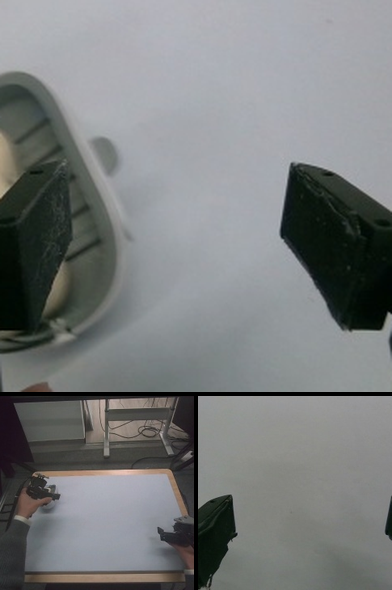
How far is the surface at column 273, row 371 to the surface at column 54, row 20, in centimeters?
roughly 26.1 centimeters
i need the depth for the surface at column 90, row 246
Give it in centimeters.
I'd estimate 16.6 centimeters.
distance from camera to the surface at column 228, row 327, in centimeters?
About 20.1 centimeters from the camera.
